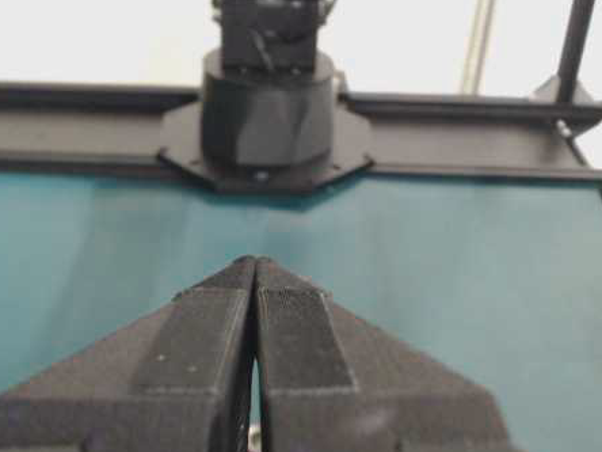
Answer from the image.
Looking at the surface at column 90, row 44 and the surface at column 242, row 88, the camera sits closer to the surface at column 242, row 88.
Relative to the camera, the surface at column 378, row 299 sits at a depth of 22.9 inches.
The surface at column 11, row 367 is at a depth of 20.0 inches.
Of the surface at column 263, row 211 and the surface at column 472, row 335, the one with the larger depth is the surface at column 263, row 211.
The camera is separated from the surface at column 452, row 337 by 21.7 inches.
